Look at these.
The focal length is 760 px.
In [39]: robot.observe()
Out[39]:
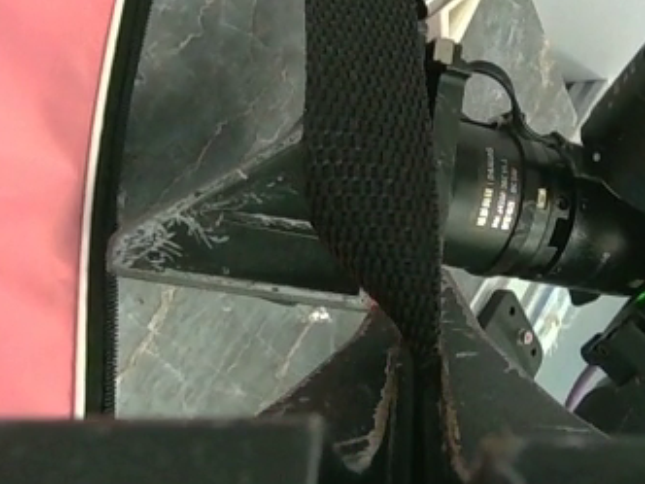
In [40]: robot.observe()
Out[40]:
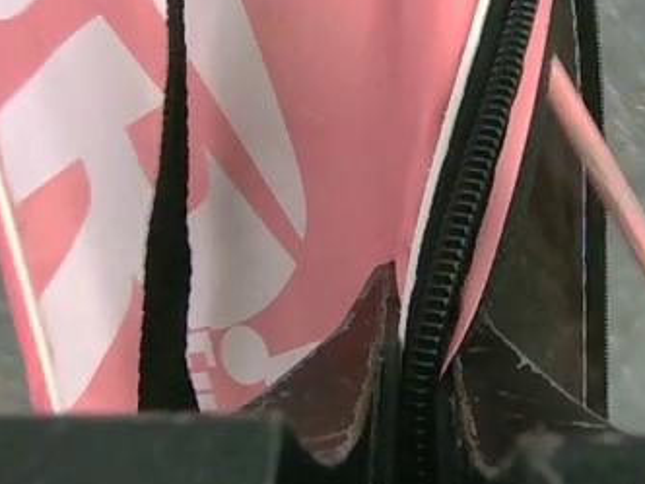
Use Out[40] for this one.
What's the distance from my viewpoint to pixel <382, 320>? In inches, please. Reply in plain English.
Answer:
Roughly 4.3 inches from the viewpoint.
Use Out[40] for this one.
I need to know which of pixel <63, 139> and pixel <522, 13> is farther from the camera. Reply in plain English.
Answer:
Farther: pixel <63, 139>
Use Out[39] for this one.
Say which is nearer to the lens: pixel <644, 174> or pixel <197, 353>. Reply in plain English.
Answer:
Pixel <644, 174> is nearer the lens.
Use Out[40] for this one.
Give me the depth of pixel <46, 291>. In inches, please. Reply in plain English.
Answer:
It's roughly 9.7 inches from the lens.
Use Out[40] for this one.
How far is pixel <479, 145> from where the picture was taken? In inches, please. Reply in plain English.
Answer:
Looks like 4.1 inches.
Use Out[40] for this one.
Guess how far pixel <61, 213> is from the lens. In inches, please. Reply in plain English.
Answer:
Approximately 9.5 inches.
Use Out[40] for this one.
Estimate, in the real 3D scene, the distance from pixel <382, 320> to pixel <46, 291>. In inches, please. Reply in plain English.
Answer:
Approximately 6.5 inches.
